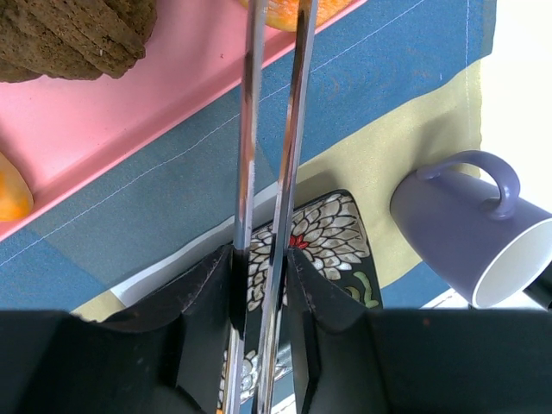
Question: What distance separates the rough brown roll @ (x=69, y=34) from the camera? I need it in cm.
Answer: 11.7 centimeters

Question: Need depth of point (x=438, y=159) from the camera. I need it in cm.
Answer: 28.8 centimeters

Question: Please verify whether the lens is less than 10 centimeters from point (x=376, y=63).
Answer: No

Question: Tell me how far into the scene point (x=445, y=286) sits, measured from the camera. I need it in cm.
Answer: 42.7 centimeters

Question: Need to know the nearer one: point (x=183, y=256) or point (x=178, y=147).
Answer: Point (x=178, y=147)

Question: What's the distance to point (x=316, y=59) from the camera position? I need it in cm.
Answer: 19.6 centimeters

